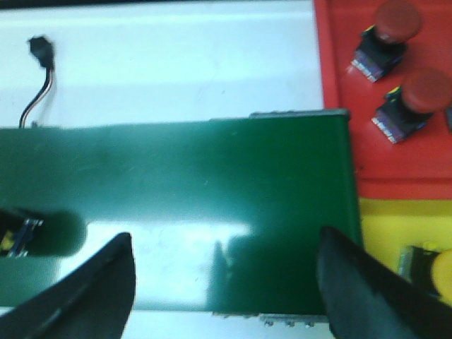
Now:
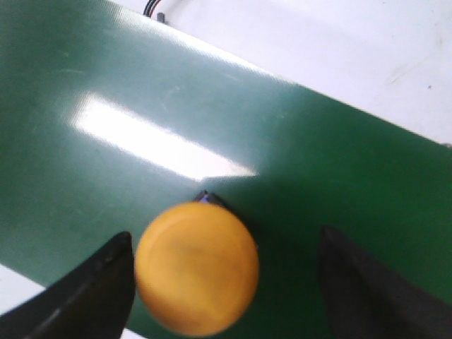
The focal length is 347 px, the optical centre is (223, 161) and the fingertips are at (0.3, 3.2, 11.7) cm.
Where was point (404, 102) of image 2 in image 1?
[211, 106]
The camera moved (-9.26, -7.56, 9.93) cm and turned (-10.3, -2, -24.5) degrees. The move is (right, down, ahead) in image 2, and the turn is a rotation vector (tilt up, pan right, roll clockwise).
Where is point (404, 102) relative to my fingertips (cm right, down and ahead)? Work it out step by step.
In image 1: (211, 106)
Lens distortion: small
With the camera's turn undone = (211, 106) rotated by (10.3, 2, 24.5) degrees = (261, 44)
Parallax in x = 261 - 404 = -143 px
Pixels from centre = 261 - 223 = 38 px
Depth = (focal length × move right - pixels from centre × move ahead) / parallax = (347 × (-9.26) - 38 × 9.93) / (-143) = (-3213.22 - 377.34) / (-143) = -3590.56 / (-143) = 25.1 cm
Right of the camera ≈ 12.9 cm
Down from the camera ≈ -4.2 cm
From the fingertips = (right, down, depth) - fingertips = (12.9, -4.2, 25.1) - (0.3, 3.2, 11.7) = (12.6, -7.4, 13.4) cm
Between the fingers? no
